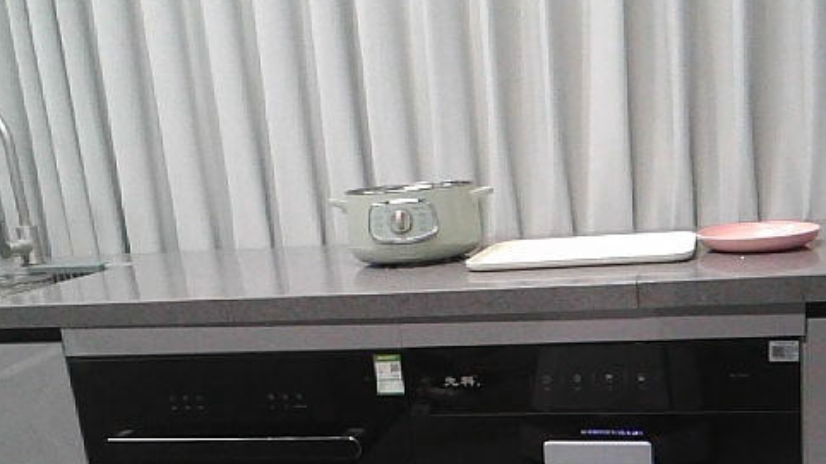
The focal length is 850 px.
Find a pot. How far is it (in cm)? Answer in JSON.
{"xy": [417, 221], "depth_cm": 147.8}
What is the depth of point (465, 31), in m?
1.812
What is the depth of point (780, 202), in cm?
176.1
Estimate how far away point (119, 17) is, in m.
1.953
